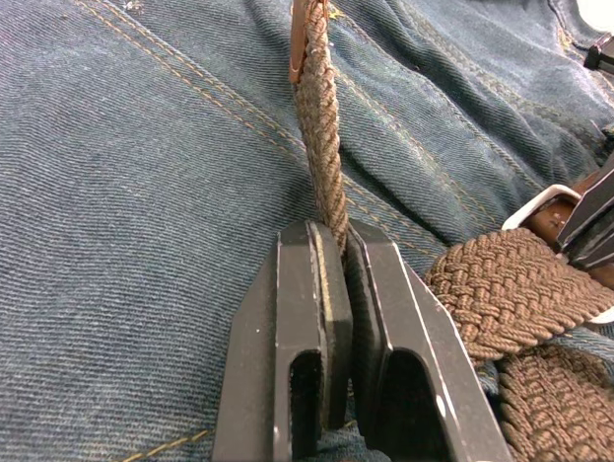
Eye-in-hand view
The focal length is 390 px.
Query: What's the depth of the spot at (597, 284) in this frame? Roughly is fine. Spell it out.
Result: Eleven centimetres.
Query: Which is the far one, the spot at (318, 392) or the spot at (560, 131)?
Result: The spot at (560, 131).
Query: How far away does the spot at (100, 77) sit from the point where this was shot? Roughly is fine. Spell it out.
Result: Twelve centimetres.
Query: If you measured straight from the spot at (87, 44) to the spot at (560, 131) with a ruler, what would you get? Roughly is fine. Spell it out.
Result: Nineteen centimetres.
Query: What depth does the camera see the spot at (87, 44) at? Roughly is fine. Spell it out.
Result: Twelve centimetres.
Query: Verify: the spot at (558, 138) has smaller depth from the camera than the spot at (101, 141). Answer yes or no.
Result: No.
